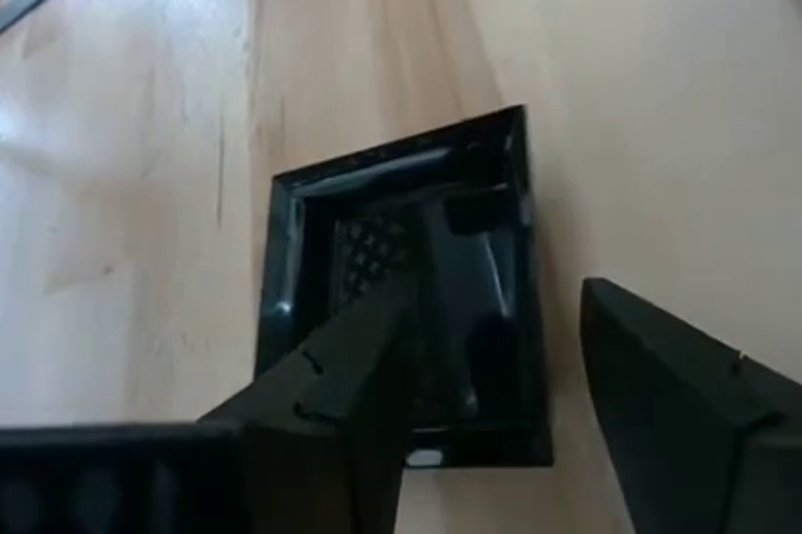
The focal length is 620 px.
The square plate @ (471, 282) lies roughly 0.7 cm from the fingertips.
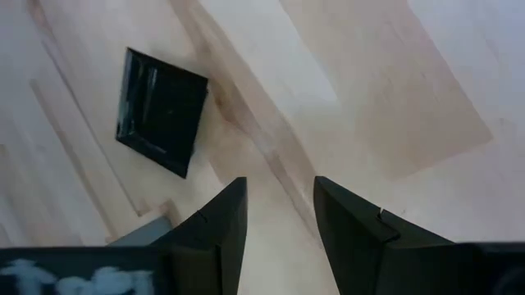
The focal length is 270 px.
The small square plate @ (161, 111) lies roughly 11.0 cm from the fingertips.
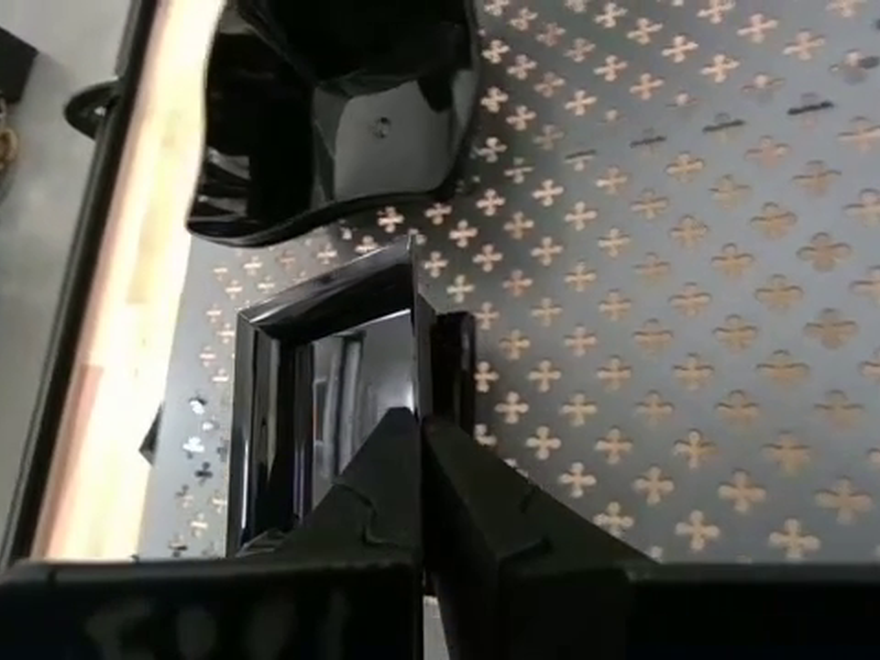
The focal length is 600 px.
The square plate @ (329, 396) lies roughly 4.9 cm from the fingertips.
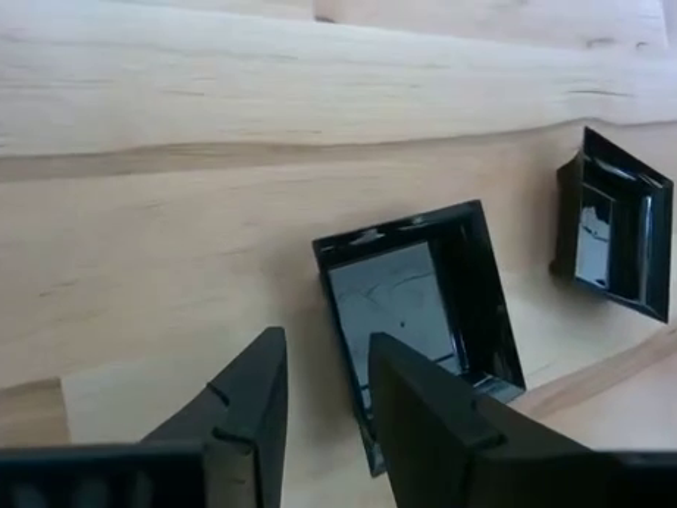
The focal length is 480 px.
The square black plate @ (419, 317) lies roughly 4.9 cm from the fingertips.
